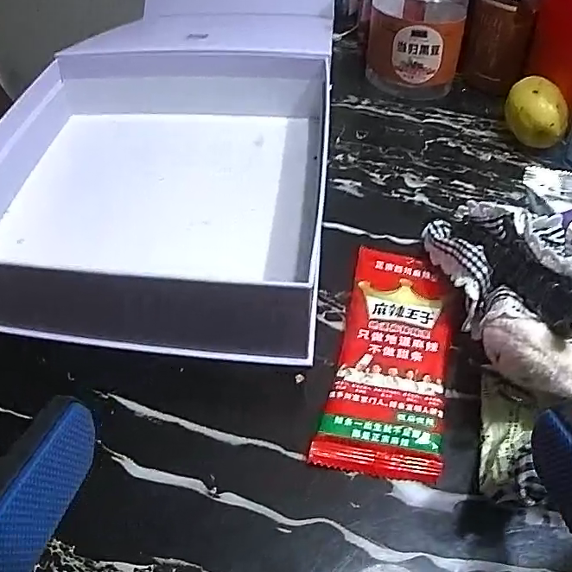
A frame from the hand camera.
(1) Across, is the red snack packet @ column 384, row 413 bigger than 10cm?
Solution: No
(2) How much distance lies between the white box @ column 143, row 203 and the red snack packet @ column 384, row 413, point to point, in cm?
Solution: ~20.5cm
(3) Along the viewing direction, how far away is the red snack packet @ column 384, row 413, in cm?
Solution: 23.1cm or so.
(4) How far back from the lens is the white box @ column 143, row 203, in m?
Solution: About 0.336m.
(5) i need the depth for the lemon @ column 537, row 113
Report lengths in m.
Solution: It's roughly 0.369m from the lens.
